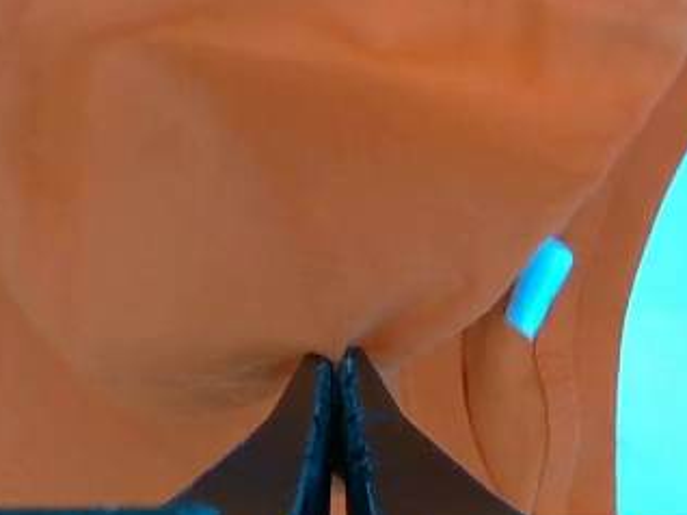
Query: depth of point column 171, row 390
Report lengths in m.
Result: 0.232 m.
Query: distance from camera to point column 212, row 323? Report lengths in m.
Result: 0.216 m.
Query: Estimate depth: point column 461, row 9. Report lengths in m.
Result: 0.212 m.
